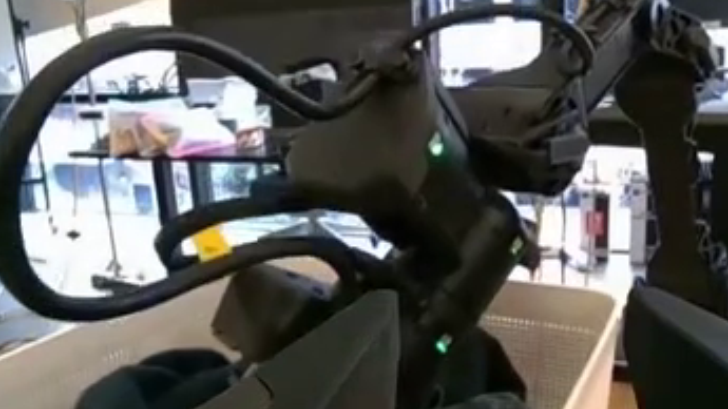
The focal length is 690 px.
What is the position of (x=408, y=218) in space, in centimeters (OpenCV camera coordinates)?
(1.9, 0.6, 27.9)

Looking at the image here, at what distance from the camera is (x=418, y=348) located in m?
0.293

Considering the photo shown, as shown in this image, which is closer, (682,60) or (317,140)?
(317,140)

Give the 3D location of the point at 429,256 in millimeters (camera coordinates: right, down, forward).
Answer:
(29, 22, 295)

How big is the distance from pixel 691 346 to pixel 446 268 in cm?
22.3

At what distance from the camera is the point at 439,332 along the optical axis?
0.978ft

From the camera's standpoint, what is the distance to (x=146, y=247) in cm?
365.0

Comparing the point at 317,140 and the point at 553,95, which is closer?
the point at 317,140

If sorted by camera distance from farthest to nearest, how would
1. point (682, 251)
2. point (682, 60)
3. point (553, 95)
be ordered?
point (682, 251)
point (682, 60)
point (553, 95)

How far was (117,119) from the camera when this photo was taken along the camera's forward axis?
2497 millimetres

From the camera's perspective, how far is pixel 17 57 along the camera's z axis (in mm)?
4206

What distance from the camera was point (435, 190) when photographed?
0.283m

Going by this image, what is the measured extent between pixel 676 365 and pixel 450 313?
0.220 meters

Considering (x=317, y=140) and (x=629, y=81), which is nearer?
(x=317, y=140)

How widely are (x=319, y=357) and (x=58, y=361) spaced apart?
37.2cm

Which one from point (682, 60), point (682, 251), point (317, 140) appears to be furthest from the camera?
point (682, 251)

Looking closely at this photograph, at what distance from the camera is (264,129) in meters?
2.585

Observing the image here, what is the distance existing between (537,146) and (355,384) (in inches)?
11.28

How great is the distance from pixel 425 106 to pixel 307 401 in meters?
0.234

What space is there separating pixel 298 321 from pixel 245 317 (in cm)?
2.6

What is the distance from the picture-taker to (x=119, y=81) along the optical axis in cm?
402.9

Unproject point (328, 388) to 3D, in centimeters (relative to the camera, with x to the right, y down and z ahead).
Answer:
(-0.4, 1.9, 7.3)

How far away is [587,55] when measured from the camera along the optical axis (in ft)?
1.276
